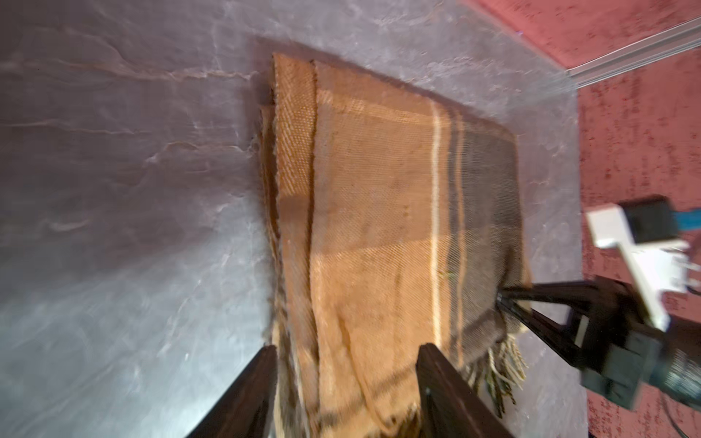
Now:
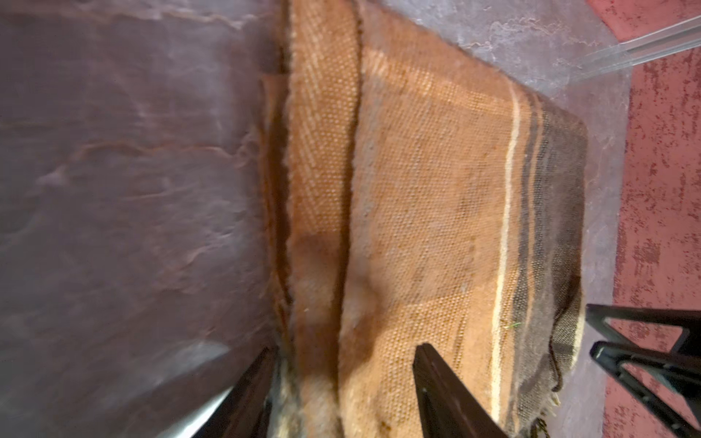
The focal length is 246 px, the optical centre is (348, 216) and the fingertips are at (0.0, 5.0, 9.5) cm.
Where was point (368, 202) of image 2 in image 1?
[325, 177]
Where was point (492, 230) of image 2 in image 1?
[422, 203]
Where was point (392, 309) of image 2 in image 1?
[347, 250]
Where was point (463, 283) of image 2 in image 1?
[399, 237]
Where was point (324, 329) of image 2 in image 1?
[300, 253]
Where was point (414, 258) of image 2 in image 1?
[361, 216]
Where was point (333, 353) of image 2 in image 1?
[307, 269]
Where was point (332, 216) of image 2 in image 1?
[302, 184]
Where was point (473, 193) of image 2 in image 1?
[404, 176]
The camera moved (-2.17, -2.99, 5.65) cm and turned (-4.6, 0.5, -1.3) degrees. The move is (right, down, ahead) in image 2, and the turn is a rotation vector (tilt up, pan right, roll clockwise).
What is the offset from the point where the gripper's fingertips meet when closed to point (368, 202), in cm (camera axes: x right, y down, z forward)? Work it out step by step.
Same point in image 1: (325, 177)
Lens distortion: small, but non-square pixels can throw off triangulation
Depth by eye ≈ 9.1 cm
Right of the camera = (x − centre x) × depth / focal length = (368 − 348) × 9.1 / 246 = 0.7 cm
Down from the camera = (y − centre y) × depth / focal length = (202 − 216) × 9.1 / 246 = -0.5 cm
Offset = (right, down, depth) − fingertips = (0.7, -0.5, 9.1) − (0.0, 5.0, 9.5) = (0.7, -5.5, -0.4) cm
Between the fingers? no
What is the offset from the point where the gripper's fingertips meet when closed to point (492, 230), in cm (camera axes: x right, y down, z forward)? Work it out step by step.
Same point in image 1: (422, 203)
Lens distortion: small
With the camera's turn undone = (422, 203) rotated by (4.6, -0.5, 1.3) degrees = (421, 185)
Shift in x = 421 − 492 = -71 px
Pixels from centre = 421 − 348 = 73 px
Depth = (focal length × move right − pixels from centre × move ahead) / shift = (246 × (-2.17) − 73 × 5.65) / (-71) = (-533.82 − 412.45) / (-71) = -946.27 / (-71) = 13.3 cm
Right of the camera = (x − centre x) × depth / focal length = (492 − 348) × 13.3 / 246 = 7.8 cm
Down from the camera = (y − centre y) × depth / focal length = (230 − 216) × 13.3 / 246 = 0.8 cm
Offset = (right, down, depth) − fingertips = (7.8, 0.8, 13.3) − (0.0, 5.0, 9.5) = (7.8, -4.2, 3.8) cm
Between the fingers? no
